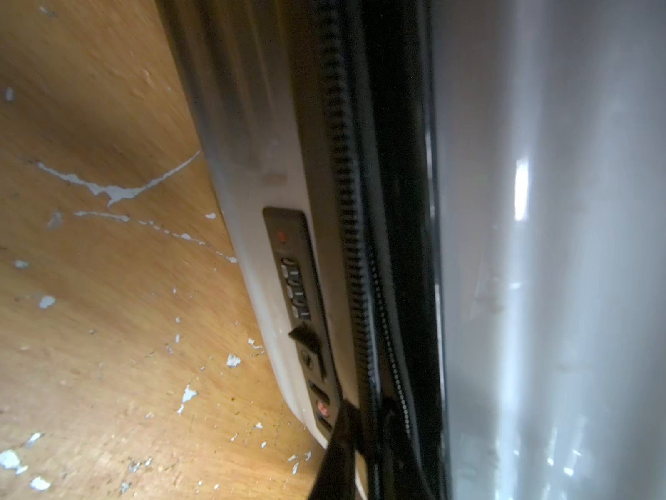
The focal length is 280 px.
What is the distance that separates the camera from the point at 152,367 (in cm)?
14.5

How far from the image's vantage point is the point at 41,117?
110 mm

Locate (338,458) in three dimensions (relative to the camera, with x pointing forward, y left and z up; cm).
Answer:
(7.2, -0.2, -5.0)

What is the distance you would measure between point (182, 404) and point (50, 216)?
102mm

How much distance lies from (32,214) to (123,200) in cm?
2.7

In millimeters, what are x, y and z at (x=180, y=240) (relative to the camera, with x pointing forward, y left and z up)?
(145, 75, 4)

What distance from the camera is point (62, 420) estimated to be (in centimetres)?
12.7

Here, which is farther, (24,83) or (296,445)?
(296,445)

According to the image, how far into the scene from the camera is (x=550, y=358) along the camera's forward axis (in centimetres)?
7.0

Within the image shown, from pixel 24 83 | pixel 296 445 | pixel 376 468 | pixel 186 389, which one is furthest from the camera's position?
pixel 296 445

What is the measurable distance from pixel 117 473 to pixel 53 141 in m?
0.141

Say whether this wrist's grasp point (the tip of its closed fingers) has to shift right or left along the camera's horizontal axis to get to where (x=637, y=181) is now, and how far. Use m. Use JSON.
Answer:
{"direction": "right", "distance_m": 0.049}

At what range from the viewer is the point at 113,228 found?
128 mm

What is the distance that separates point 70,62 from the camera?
11.3 cm

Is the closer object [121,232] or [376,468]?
[376,468]

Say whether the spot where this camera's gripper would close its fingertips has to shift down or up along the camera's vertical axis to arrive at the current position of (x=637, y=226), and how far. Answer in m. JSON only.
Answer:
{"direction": "up", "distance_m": 0.054}

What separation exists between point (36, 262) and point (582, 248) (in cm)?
17.5

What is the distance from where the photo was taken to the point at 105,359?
0.436 feet

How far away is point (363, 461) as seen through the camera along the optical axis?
7.0 cm

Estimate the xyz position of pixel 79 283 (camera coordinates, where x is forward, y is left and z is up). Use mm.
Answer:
(123, 103, -13)

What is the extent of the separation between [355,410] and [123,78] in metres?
0.149

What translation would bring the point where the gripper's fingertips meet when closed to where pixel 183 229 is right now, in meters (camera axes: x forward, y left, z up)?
(0.050, 0.082, 0.060)

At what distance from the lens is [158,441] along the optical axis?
152mm

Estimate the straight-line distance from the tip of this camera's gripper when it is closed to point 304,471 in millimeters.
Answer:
181

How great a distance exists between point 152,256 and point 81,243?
0.080 ft

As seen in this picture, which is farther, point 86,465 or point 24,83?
point 86,465

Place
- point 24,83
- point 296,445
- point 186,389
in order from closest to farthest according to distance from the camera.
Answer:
point 24,83
point 186,389
point 296,445
